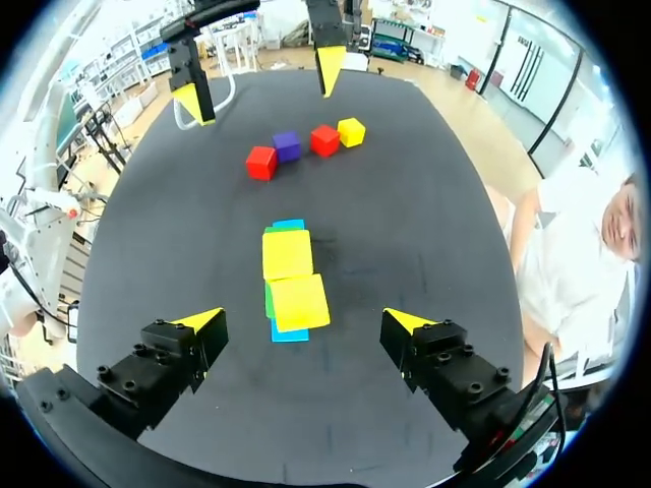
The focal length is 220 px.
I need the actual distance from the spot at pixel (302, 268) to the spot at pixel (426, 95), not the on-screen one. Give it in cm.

288.6 centimeters

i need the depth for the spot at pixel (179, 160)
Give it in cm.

28.9 centimeters

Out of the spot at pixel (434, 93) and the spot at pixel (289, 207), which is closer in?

The spot at pixel (289, 207)

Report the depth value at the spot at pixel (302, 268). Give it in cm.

12.6 centimeters

